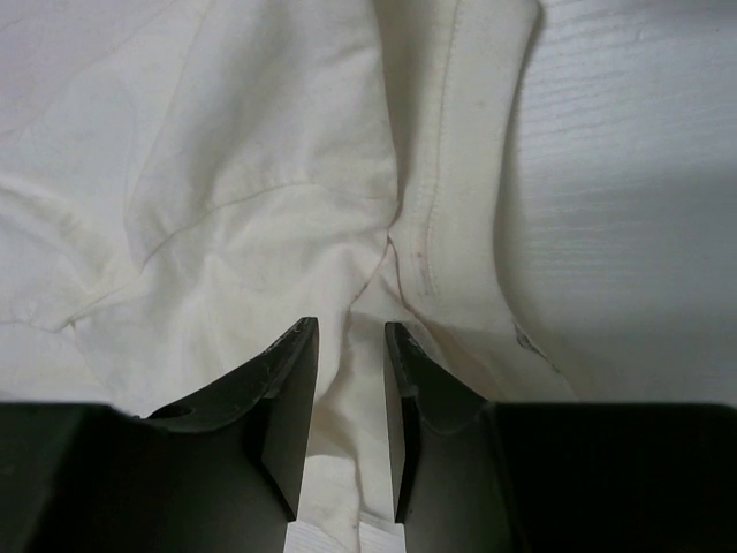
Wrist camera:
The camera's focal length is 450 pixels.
- Give the distance from the end effector fingertips to the cream t-shirt near (265, 207).
- 0.060m
